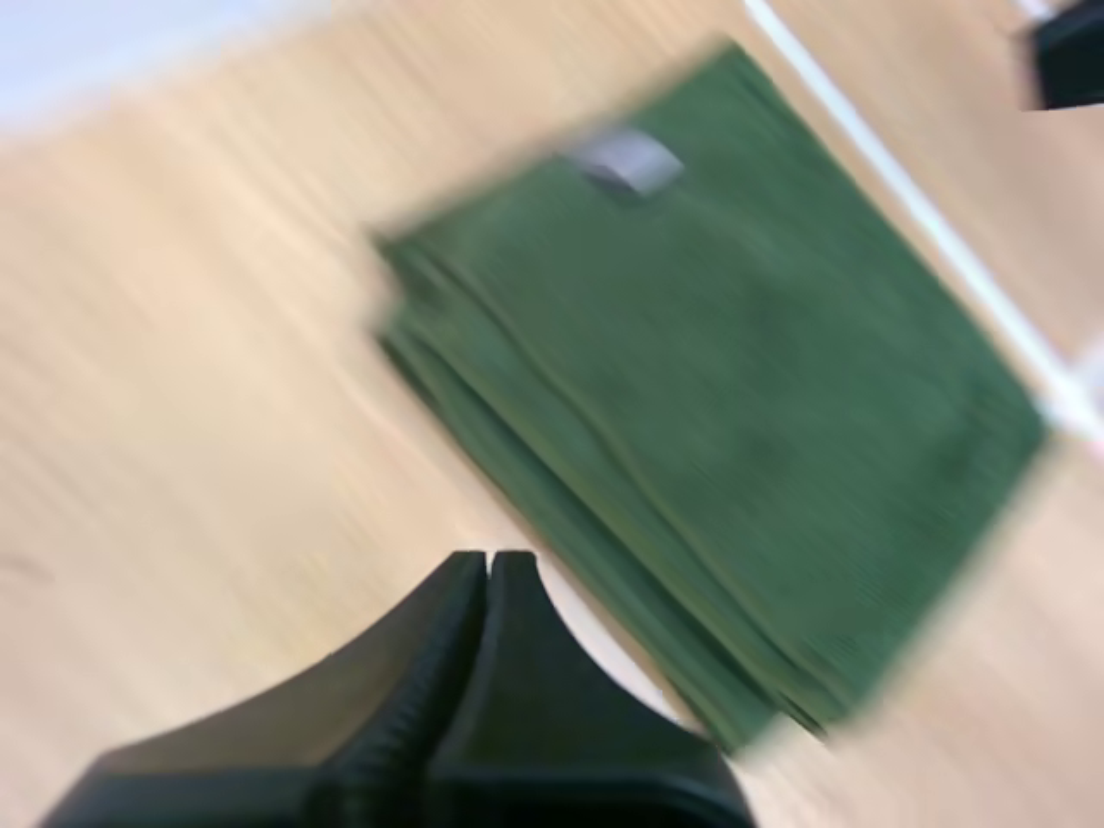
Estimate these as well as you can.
Find the true width of the small grey tag at (627,159). [metres] Number only. 0.037
What's the towel at (711,375)'s width, in metres? Number only. 0.224
In three-dimensional space, how far apart are the towel at (711,375) and the small grey tag at (627,159), in metres? Number only. 0.087
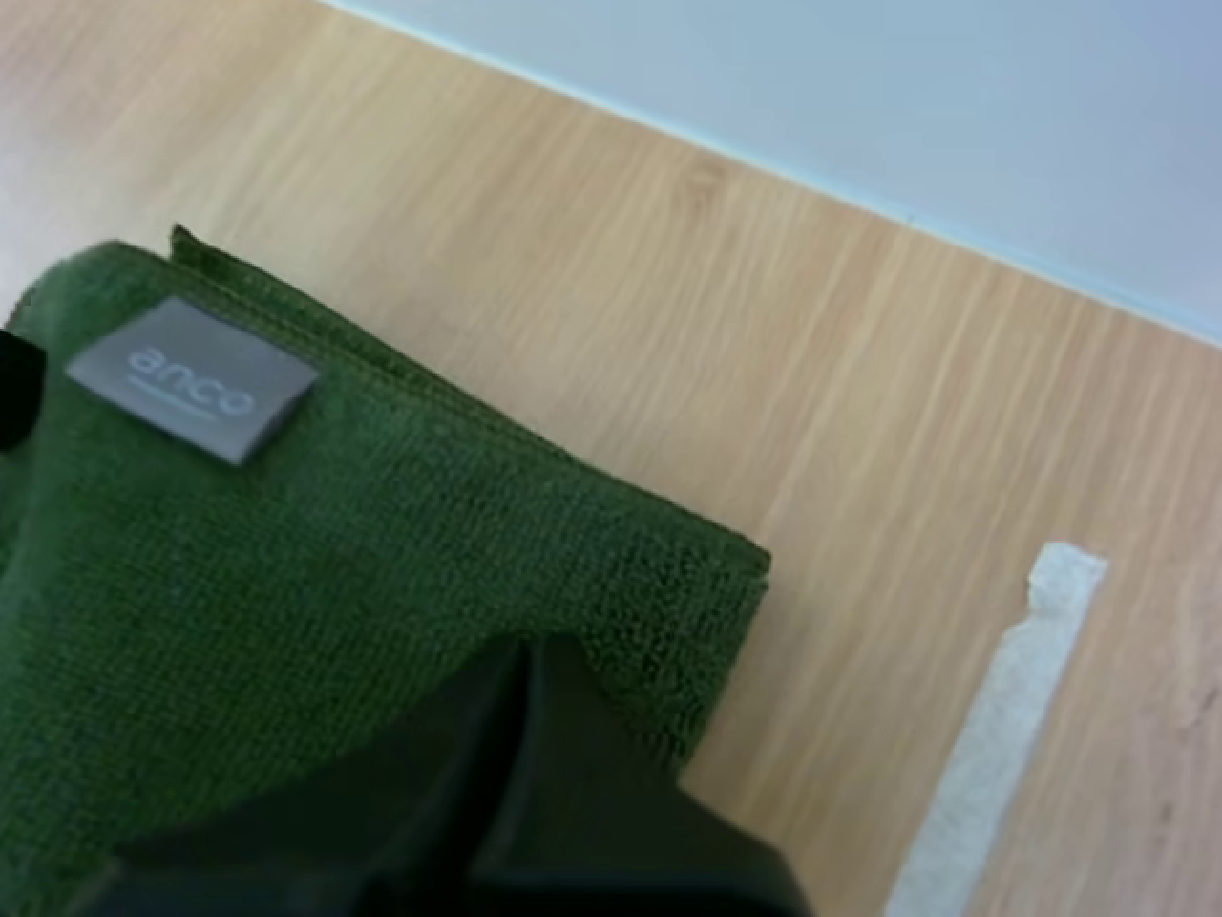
In three-dimensional space, how far apart are the towel at (218,625) and the small grey tag at (193,373), in metres? Number only. 0.047
